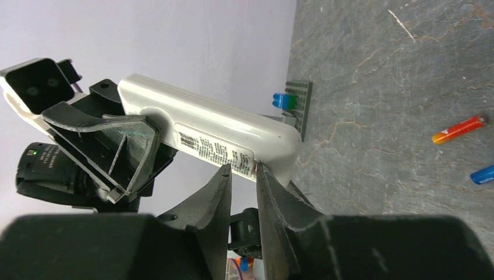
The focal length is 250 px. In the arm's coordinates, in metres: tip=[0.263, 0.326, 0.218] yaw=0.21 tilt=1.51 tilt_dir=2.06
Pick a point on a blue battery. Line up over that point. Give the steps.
Blue battery: pixel (482, 176)
Going straight down, the gripper lands at: (249, 170)
Offset right in the picture ~ -0.007 m (measured parallel to the ground, though from here the point appears right of the landing spot)
Offset up in the picture ~ 0.009 m (measured parallel to the ground, though from here the point appears below the landing spot)
Picture right, in the arm's axes = (cos(yaw), sin(yaw)) = (cos(0.21), sin(0.21)) = (0.978, 0.208)
Picture up, in the arm's axes = (-sin(yaw), cos(yaw)) = (-0.208, 0.978)
Move = offset right * picture right + offset up * picture up = -0.007 * (0.978, 0.208) + 0.009 * (-0.208, 0.978) = (-0.009, 0.007) m
New position = tip + move = (0.263, 0.326) + (-0.009, 0.007) = (0.254, 0.333) m
Length of the move = sqrt((-0.009)**2 + 0.007**2) = 0.011 m
Lined up before moving (within 0.02 m)? 0.011 < 0.02, so yes
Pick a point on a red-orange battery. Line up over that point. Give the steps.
Red-orange battery: pixel (477, 122)
Going straight down, the gripper lands at: (249, 170)
Offset right in the picture ~ 0.004 m
Offset up in the picture ~ 0.051 m
Picture right, in the arm's axes = (cos(yaw), sin(yaw)) = (cos(0.21), sin(0.21)) = (0.978, 0.208)
Picture up, in the arm's axes = (-sin(yaw), cos(yaw)) = (-0.208, 0.978)
Move = offset right * picture right + offset up * picture up = 0.004 * (0.978, 0.208) + 0.051 * (-0.208, 0.978) = (-0.007, 0.051) m
New position = tip + move = (0.263, 0.326) + (-0.007, 0.051) = (0.256, 0.377) m
Length of the move = sqrt((-0.007)**2 + 0.051**2) = 0.051 m
Lined up before moving (within 0.02 m)? 0.051 >= 0.02, so no
